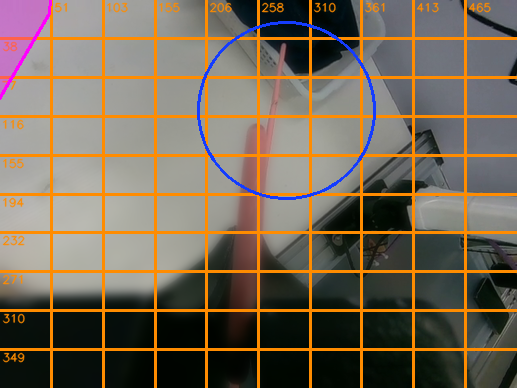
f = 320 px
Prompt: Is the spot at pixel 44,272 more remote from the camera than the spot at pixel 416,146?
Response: No

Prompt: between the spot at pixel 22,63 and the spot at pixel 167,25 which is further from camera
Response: The spot at pixel 167,25

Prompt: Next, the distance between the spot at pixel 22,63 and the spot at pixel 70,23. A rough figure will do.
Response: 0.09 metres

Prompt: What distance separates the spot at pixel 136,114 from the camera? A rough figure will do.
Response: 0.50 metres

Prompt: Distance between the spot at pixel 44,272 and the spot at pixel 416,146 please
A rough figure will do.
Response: 0.80 metres

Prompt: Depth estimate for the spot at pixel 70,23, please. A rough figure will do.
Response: 0.47 metres

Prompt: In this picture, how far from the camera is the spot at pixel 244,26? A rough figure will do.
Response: 0.52 metres

